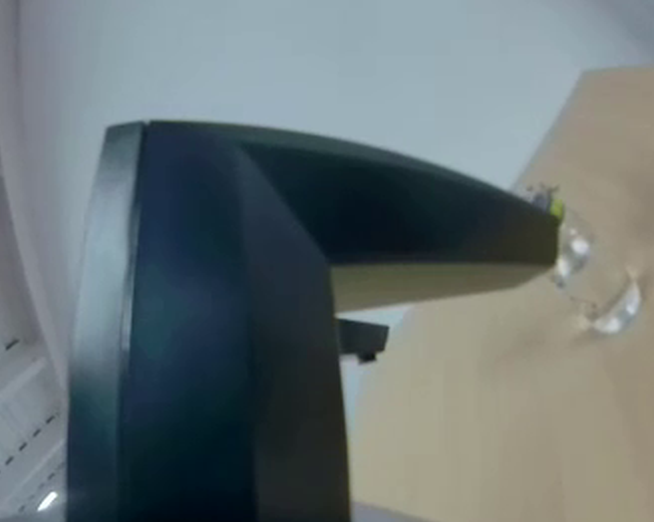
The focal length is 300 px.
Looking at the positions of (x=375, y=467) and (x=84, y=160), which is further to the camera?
(x=84, y=160)

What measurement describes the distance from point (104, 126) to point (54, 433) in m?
3.257

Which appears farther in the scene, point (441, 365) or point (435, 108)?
point (435, 108)

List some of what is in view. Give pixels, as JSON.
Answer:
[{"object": "telephone", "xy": [212, 347]}, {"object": "bottle", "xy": [581, 275]}]

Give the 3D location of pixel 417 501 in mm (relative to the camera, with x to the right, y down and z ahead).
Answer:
(151, 310, 347)

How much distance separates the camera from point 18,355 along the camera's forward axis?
1364 mm

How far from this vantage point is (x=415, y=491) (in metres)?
0.364

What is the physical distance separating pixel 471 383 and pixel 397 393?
230 mm

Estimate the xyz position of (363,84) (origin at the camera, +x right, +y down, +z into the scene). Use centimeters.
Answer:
(10.0, -39.5, 70.2)

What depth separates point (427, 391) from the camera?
0.544 m

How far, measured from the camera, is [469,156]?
0.712 meters

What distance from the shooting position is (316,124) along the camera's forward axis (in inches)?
30.04

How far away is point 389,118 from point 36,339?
2583 millimetres

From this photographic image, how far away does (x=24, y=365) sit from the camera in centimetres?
133.9

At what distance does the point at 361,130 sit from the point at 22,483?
3.816 meters

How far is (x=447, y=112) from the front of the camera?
2.253ft

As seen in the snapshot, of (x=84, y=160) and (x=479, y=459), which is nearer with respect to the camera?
(x=479, y=459)

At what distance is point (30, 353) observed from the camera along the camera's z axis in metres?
1.434
